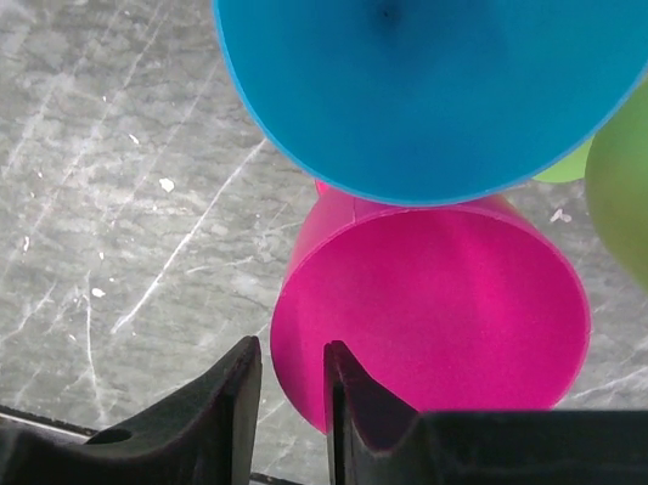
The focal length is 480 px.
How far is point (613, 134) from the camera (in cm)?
15.0
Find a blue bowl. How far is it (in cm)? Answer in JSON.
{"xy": [405, 102], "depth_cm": 14.4}
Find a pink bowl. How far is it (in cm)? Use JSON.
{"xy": [456, 304], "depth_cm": 18.7}
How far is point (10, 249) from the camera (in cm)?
30.4
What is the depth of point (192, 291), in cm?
31.3
